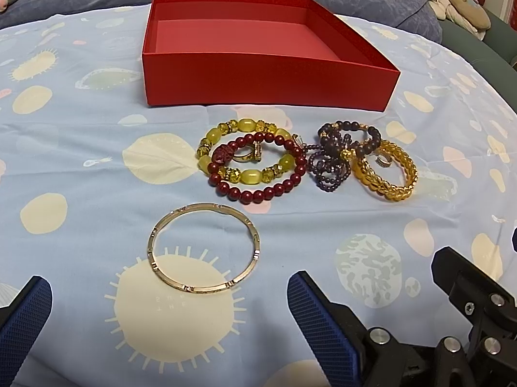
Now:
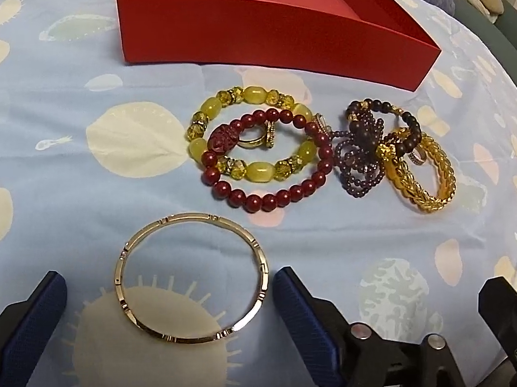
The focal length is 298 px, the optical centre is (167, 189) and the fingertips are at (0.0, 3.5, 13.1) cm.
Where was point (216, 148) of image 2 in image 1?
[218, 160]
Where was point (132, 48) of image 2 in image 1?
[153, 95]
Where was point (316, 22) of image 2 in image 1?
[298, 66]
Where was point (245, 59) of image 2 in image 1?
[239, 99]
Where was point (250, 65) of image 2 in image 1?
[243, 104]
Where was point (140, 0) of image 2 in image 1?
[160, 57]
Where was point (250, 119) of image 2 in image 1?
[242, 140]
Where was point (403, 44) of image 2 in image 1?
[372, 75]
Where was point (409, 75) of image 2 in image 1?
[377, 99]
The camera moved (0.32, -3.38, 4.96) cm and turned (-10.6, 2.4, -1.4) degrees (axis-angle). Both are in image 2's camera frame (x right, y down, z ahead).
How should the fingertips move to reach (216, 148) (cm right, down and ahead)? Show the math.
Same point in image 1: (218, 160)
Lens distortion: small
Corrected for the turn = (218, 160) rotated by (10.6, -2.4, 1.4) degrees = (208, 104)
Disparity in y = 104 - 148 = -44 px
Pixels from centre = 104 - 189 = -85 px
Depth = (focal length * move down - pixels from centre * move ahead) / disparity = (298 * (-3.38) - (-85) * 4.96) / (-44) = (-1007.24 - (-421.6)) / (-44) = -585.64 / (-44) = 13.3 cm
Right of the camera = (x - centre x) * depth / focal length = (216 - 167) * 13.3 / 298 = 2.2 cm
Down from the camera = (y - centre y) * depth / focal length = (148 - 189) * 13.3 / 298 = -1.8 cm
From the fingertips = (right, down, depth) - fingertips = (2.2, -1.8, 13.3) - (0.0, 3.5, 13.1) = (2.2, -5.3, 0.2) cm
Between the fingers? no
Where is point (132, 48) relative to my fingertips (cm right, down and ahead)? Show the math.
Same point in image 1: (153, 95)
Lens distortion: too large to triangulate
Estimated depth ~ 16.9 cm
Right of the camera ~ -2.2 cm
Down from the camera ~ -8.8 cm
From the fingertips = (right, down, depth) - fingertips = (-2.2, -8.8, 16.9) - (0.0, 3.5, 13.1) = (-2.2, -12.3, 3.8) cm
Between the fingers? no
